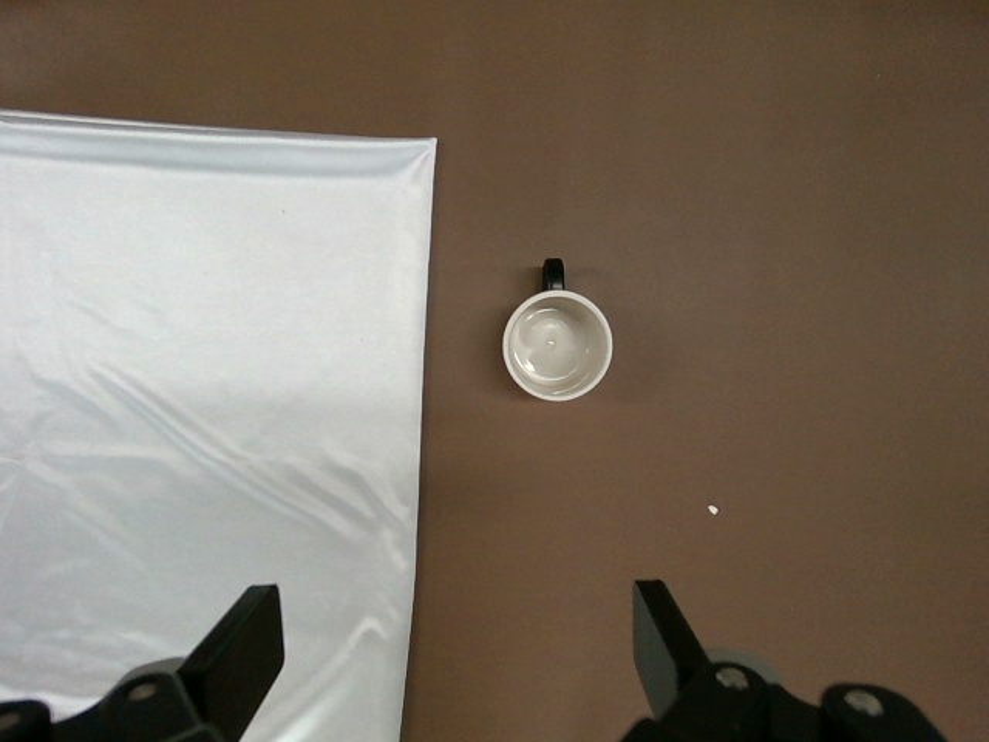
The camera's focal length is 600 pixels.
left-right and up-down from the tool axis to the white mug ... 7 centimeters to the right, then 4 centimeters up
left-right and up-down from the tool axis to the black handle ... 7 centimeters to the right, then 10 centimeters up
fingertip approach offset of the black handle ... 43 centimeters
